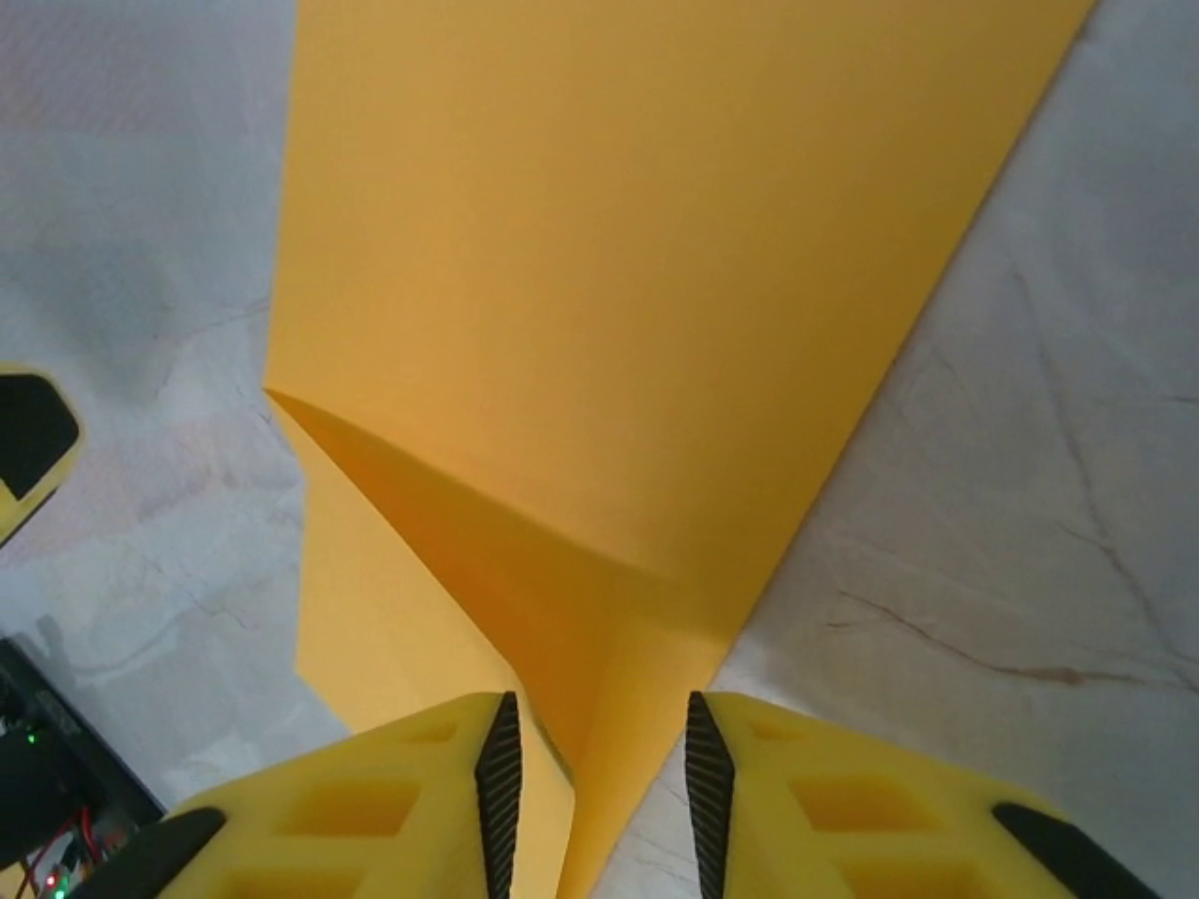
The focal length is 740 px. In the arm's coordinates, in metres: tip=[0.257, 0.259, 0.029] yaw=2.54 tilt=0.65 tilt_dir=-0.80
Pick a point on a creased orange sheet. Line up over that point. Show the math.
Creased orange sheet: at (613, 251)
Spot straight below the gripper: (681, 655)
Error right in the image ~ -0.011 m
Error up in the image ~ 0.057 m
Image right, in the arm's axes = (cos(yaw), sin(yaw)) = (cos(2.54), sin(2.54)) = (-0.824, 0.566)
Image up, in the arm's axes = (-sin(yaw), cos(yaw)) = (-0.566, -0.824)
Move = error right * image right + error up * image up = -0.011 * (-0.824, 0.566) + 0.057 * (-0.566, -0.824) = (-0.023, -0.053) m
Goal = tip + move = (0.257, 0.259) + (-0.023, -0.053) = (0.234, 0.206) m
Distance to move = sqrt((-0.023)**2 + (-0.053)**2) = 0.058 m
Lined up before moving (within 0.02 m)? 0.058 >= 0.02, so no
